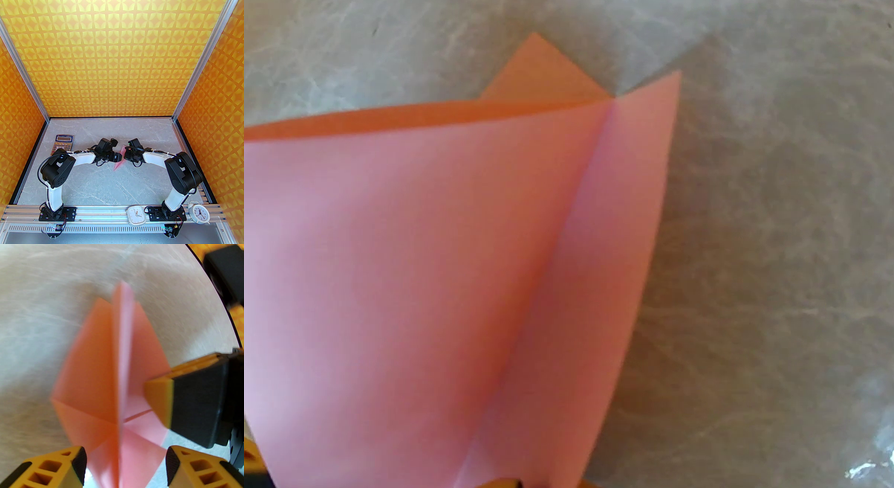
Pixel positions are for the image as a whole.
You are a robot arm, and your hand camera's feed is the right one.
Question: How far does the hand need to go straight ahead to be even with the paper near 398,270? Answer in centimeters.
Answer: 0.8cm

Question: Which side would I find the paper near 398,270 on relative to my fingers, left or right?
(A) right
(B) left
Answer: B

